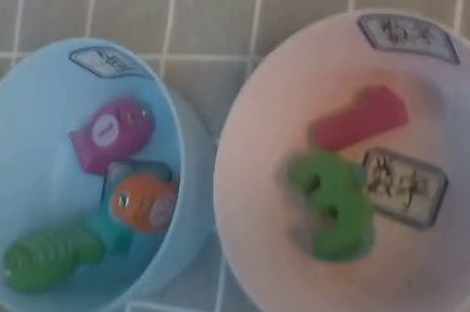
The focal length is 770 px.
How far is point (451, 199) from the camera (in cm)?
30.9
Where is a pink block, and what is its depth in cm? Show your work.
Position in the image: (381, 112)
Opposite edges: (314, 135), (403, 100)
Size in pixels = sqrt((403 - 314)^2 + (135 - 100)^2) = 96 px
Physical size ≈ 4.1 cm
Depth = focal length * physical size / size in pixels = 770 * 4.1 / 96 = 32.9 cm
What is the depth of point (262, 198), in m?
0.322
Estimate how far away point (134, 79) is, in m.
0.366
